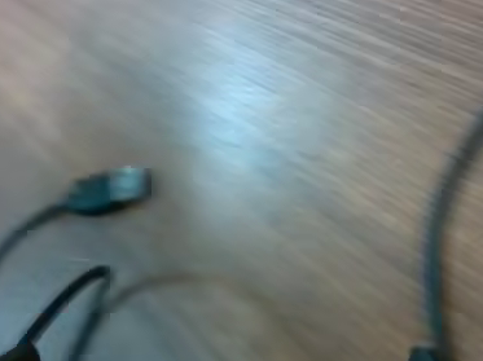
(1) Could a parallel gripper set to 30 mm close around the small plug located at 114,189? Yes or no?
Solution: Yes
